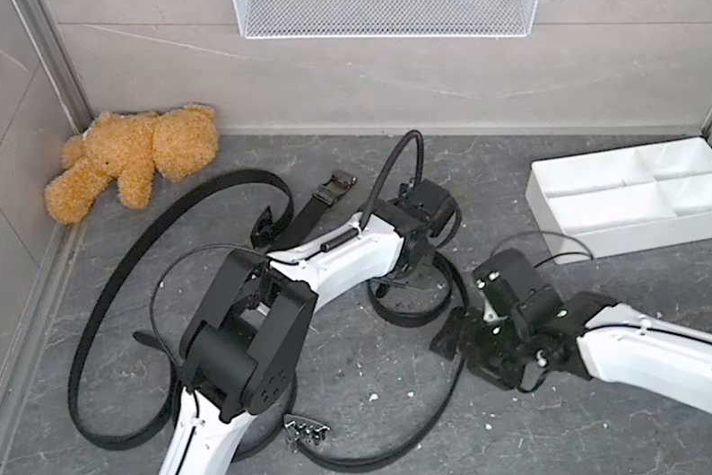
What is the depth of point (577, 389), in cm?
92.0
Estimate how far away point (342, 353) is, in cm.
95.5
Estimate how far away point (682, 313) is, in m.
1.001
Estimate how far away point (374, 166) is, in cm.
118.8
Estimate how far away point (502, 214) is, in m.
1.118
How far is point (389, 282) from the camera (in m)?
0.922
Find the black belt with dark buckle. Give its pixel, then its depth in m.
(281, 229), 1.073 m
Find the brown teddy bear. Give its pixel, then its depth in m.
(174, 143), 1.081 m
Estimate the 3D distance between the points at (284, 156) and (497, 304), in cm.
59.1
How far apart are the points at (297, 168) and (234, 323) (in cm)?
60.5
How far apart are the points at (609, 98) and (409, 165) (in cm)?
39.6
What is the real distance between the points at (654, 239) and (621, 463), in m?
0.390
